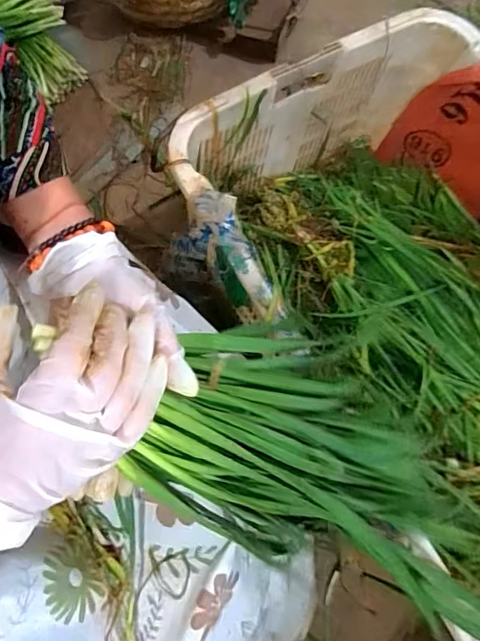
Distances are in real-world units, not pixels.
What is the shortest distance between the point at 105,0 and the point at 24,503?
1171 millimetres

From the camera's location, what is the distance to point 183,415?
31.5cm

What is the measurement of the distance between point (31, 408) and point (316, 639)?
2.448 ft

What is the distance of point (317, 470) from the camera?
0.40m

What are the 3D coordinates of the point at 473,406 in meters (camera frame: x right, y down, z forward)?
(0.308, 0.105, 0.734)

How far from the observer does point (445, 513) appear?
528mm

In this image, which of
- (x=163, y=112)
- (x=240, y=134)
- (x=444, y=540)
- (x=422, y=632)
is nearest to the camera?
(x=444, y=540)

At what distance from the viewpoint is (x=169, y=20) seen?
3.256ft

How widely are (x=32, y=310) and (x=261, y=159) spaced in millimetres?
545

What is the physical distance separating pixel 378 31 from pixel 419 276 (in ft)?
1.20

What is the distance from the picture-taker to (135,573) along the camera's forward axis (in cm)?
48.4

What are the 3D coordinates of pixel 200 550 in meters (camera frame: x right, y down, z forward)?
(-0.043, 0.205, 0.481)

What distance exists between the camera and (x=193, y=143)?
602mm

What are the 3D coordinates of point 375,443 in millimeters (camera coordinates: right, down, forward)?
(112, 100, 463)

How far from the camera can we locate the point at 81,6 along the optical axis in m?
1.02

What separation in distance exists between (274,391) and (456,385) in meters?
0.45

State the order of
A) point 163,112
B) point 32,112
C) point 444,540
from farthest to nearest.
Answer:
point 163,112 > point 444,540 > point 32,112

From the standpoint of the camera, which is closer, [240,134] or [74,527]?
[74,527]

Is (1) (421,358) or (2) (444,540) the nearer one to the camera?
(2) (444,540)

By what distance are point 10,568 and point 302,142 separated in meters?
0.71

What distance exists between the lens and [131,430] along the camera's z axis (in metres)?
0.28

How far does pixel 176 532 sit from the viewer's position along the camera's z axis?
47.6 cm

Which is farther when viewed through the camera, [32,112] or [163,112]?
[163,112]
